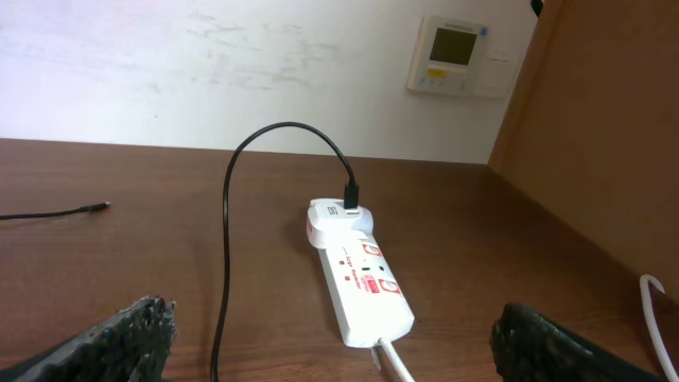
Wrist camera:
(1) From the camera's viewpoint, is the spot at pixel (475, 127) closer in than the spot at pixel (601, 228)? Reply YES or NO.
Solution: NO
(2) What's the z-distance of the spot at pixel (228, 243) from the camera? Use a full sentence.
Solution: From where the picture was taken, the spot at pixel (228, 243) is about 38.5 cm away.
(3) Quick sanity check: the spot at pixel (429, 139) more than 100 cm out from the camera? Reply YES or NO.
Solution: NO
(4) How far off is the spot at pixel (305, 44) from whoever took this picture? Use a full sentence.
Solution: The distance between the lens and the spot at pixel (305, 44) is 55.5 cm.
